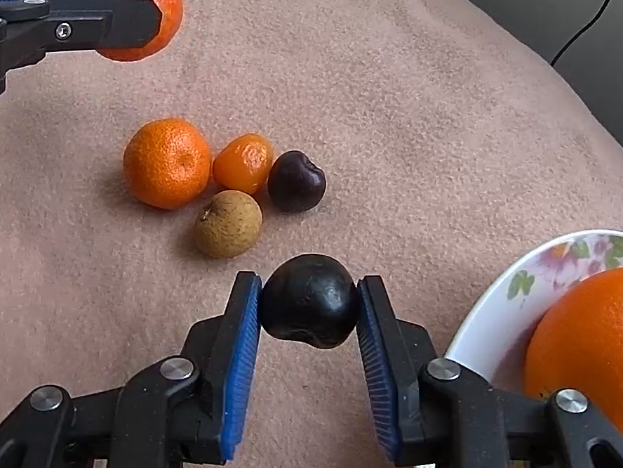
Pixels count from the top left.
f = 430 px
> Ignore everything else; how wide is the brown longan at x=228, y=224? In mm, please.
23
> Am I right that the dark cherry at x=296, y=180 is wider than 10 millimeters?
Yes.
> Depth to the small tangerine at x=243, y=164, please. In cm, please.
17.5
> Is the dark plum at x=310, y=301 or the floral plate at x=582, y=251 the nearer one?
dark plum
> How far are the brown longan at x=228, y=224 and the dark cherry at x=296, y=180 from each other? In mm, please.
34
